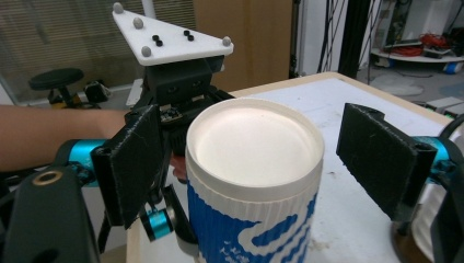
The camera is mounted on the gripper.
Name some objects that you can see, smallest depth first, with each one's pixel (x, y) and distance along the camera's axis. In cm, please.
1. black round stool: [58, 79]; 160.2 cm
2. brown cardboard panel: [259, 31]; 183.4 cm

